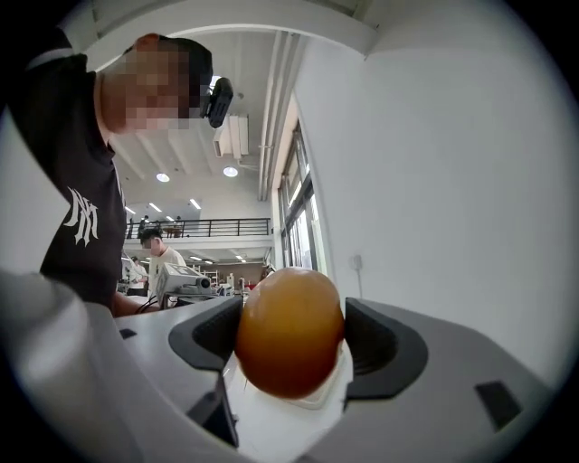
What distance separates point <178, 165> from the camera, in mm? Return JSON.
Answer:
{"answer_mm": 5320}
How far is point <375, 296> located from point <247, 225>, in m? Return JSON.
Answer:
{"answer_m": 6.136}
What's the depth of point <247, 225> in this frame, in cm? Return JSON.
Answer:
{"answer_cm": 620.9}
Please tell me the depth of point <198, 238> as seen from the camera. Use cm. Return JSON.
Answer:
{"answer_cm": 533.4}
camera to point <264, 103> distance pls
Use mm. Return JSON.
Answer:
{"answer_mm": 3297}
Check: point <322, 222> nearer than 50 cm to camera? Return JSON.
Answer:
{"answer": false}
